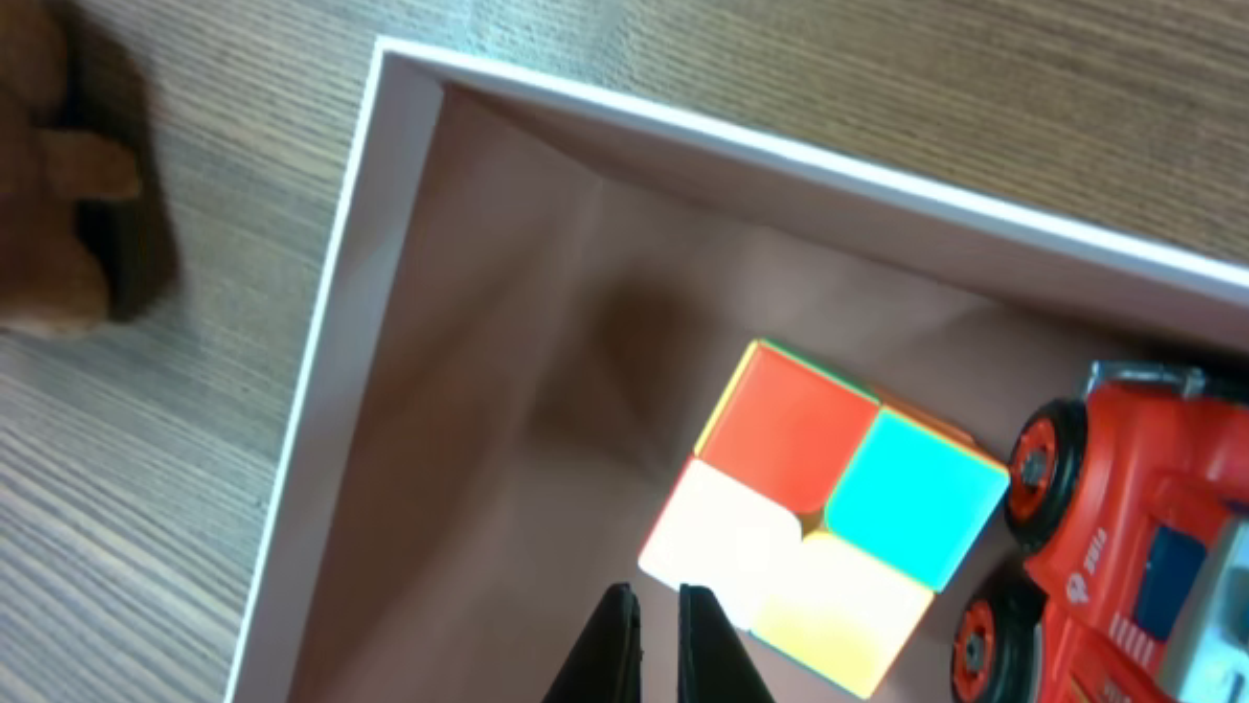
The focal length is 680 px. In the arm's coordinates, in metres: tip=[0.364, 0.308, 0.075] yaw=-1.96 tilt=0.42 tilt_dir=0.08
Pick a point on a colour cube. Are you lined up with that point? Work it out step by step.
Colour cube: pixel (833, 496)
Spot straight below the gripper: (698, 542)
Offset right in the image ≈ 0.024 m
Offset up in the image ≈ 0.010 m
Image right, in the arm's axes = (cos(yaw), sin(yaw)) = (cos(-1.96), sin(-1.96)) = (-0.379, -0.925)
Image up, in the arm's axes = (-sin(yaw), cos(yaw)) = (0.925, -0.379)
Move = offset right × image right + offset up × image up = 0.024 × (-0.379, -0.925) + 0.010 × (0.925, -0.379) = (0.000, -0.026) m
Goal = tip + move = (0.364, 0.308) + (0.000, -0.026) = (0.364, 0.282) m
Distance to move = √(0.000² + (-0.026)²) = 0.026 m
Lined up (within 0.02 m)? 0.026 ≥ 0.02, so no
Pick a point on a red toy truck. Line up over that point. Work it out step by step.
Red toy truck: pixel (1160, 639)
Spot straight below the gripper: (698, 542)
Offset right in the image ≈ 0.074 m
Offset up in the image ≈ -0.009 m
Image right, in the arm's axes = (cos(yaw), sin(yaw)) = (cos(-1.96), sin(-1.96)) = (-0.379, -0.925)
Image up, in the arm's axes = (-sin(yaw), cos(yaw)) = (0.925, -0.379)
Move = offset right × image right + offset up × image up = 0.074 × (-0.379, -0.925) + (-0.009) × (0.925, -0.379) = (-0.036, -0.065) m
Goal = tip + move = (0.364, 0.308) + (-0.036, -0.065) = (0.328, 0.243) m
Distance to move = √((-0.036)² + (-0.065)²) = 0.074 m
Already lined up (within 0.02 m)? 0.074 ≥ 0.02, so no
